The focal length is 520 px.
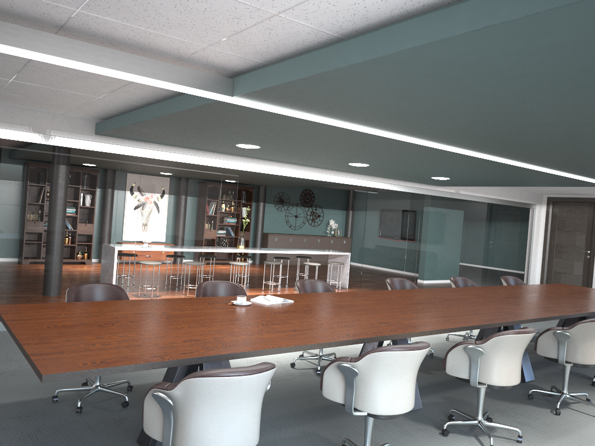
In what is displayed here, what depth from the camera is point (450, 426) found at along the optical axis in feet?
11.5

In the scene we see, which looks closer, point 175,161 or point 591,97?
point 591,97

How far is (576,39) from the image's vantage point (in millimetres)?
1766

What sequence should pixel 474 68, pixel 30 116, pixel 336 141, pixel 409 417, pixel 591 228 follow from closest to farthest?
1. pixel 474 68
2. pixel 409 417
3. pixel 336 141
4. pixel 30 116
5. pixel 591 228

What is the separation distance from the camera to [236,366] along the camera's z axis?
178 inches

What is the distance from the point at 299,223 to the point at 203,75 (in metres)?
11.6

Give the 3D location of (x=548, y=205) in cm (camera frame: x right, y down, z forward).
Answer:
(527, -36, 1084)

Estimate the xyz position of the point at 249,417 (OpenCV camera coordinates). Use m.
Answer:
(-0.19, 0.77, 2.05)

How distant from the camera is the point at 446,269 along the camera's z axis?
364 inches

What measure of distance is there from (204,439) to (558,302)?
4.22 metres

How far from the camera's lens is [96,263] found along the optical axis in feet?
18.3

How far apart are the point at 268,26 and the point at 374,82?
0.58m

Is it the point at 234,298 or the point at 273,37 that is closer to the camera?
the point at 273,37

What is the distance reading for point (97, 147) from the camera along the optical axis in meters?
5.49

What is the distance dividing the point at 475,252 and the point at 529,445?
674cm

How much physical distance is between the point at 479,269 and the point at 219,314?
774cm

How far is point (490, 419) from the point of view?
360 cm

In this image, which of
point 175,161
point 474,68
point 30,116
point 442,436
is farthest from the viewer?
point 175,161

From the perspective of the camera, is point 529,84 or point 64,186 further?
point 64,186

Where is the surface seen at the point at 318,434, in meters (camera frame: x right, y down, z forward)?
(0.13, 1.32, 3.22)

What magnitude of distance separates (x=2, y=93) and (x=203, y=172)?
2412 millimetres

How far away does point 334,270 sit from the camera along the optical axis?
10406mm

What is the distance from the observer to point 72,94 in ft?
13.7
